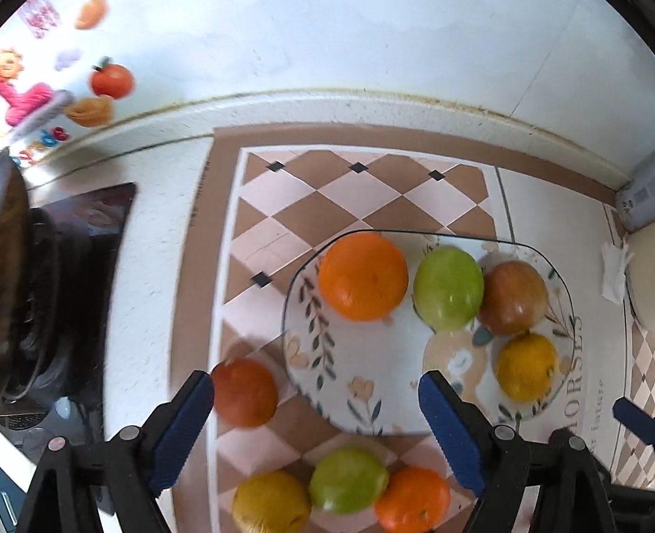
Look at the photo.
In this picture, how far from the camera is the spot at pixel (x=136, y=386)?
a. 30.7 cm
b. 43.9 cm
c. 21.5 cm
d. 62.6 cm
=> c. 21.5 cm
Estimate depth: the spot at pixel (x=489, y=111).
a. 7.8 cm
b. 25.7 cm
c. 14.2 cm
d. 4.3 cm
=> b. 25.7 cm
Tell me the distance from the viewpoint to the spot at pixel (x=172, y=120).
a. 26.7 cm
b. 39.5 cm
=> a. 26.7 cm
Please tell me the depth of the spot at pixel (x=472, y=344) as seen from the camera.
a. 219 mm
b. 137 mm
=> a. 219 mm
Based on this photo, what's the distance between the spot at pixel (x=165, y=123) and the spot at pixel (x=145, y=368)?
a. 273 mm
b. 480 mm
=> a. 273 mm
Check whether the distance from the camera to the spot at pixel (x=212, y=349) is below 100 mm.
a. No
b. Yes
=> a. No
